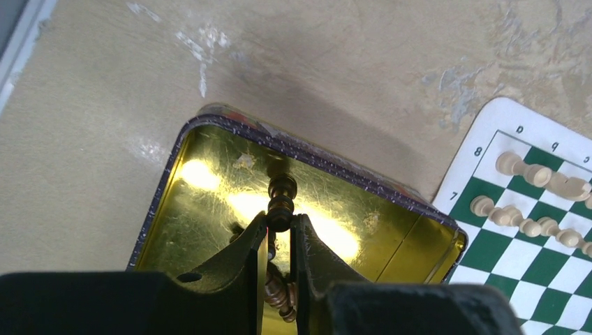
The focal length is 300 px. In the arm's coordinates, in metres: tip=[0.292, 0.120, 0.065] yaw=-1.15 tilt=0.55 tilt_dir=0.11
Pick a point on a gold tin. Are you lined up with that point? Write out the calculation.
Gold tin: pixel (209, 181)
Spot straight below the gripper: (284, 221)
Gap right in the picture: about -0.040 m
Gap up in the picture: about 0.005 m
Picture right, in the arm's axes = (cos(yaw), sin(yaw)) = (cos(-1.15), sin(-1.15)) = (0.408, -0.913)
Picture up, in the arm's axes = (-sin(yaw), cos(yaw)) = (0.913, 0.408)
Move = gap right * picture right + gap up * picture up = -0.040 * (0.408, -0.913) + 0.005 * (0.913, 0.408) = (-0.012, 0.039) m
Goal = tip + move = (0.292, 0.120) + (-0.012, 0.039) = (0.280, 0.159) m
Distance to move = sqrt((-0.012)^2 + 0.039^2) = 0.041 m
Lined up (within 0.02 m)? 0.041 >= 0.02, so no
